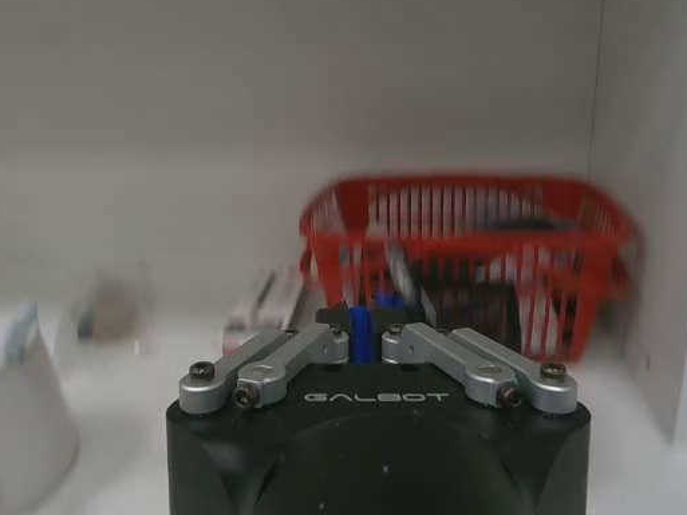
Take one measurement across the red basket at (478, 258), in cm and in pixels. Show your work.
Physical size ~ 23.0 cm
Opposite edges: (305, 237), (625, 277)
Apparent size = sqrt((625 - 305)**2 + (277 - 237)**2) = 322 px
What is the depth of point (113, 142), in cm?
58.1
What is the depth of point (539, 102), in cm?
48.5
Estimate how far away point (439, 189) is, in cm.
51.6
